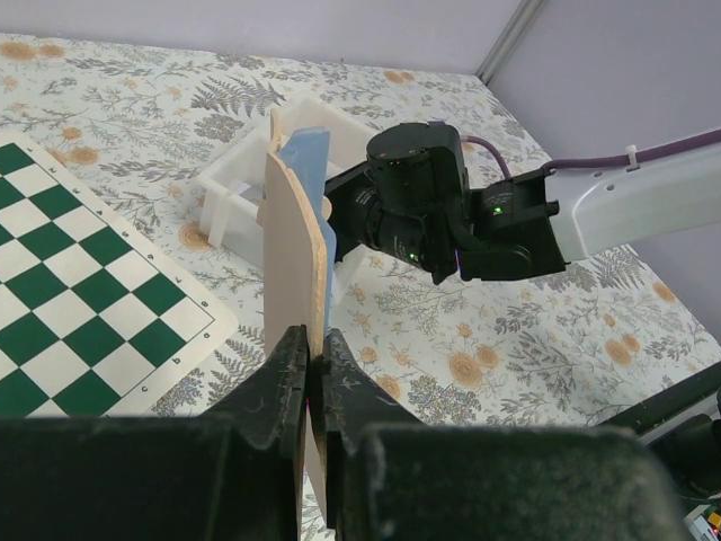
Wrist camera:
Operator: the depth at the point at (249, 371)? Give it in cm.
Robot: 44 cm.
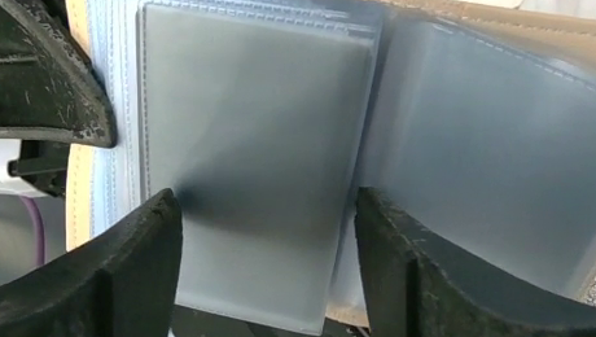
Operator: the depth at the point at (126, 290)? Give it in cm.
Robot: 10 cm.
